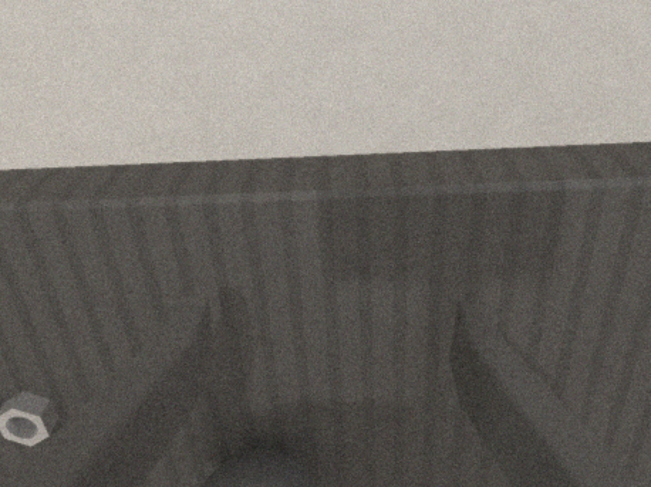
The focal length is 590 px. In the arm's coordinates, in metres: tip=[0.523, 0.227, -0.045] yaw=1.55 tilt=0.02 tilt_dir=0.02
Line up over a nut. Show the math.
Nut: at (29, 409)
Spot straight below the gripper: (333, 274)
Offset right in the picture ≈ -0.102 m
Offset up in the picture ≈ -0.053 m
Picture right, in the arm's axes = (cos(yaw), sin(yaw)) = (cos(1.55), sin(1.55)) = (0.021, 1.000)
Picture up, in the arm's axes = (-sin(yaw), cos(yaw)) = (-1.000, 0.021)
Move = offset right × picture right + offset up × picture up = -0.102 × (0.021, 1.000) + (-0.053) × (-1.000, 0.021) = (0.051, -0.103) m
New position = tip + move = (0.523, 0.227) + (0.051, -0.103) = (0.574, 0.124) m
Distance to move = √(0.051² + (-0.103)²) = 0.115 m
Lined up to begin with (within 0.02 m)? 0.115 ≥ 0.02, so no
